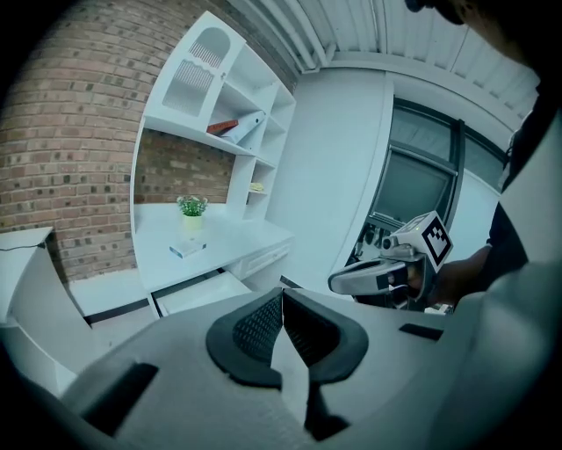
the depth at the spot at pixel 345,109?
The depth is 103.3 centimeters.
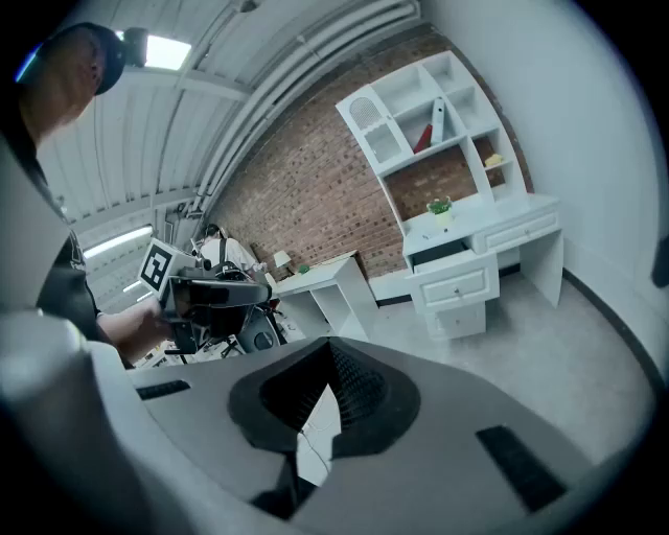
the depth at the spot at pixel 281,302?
The depth is 170.7 centimeters.
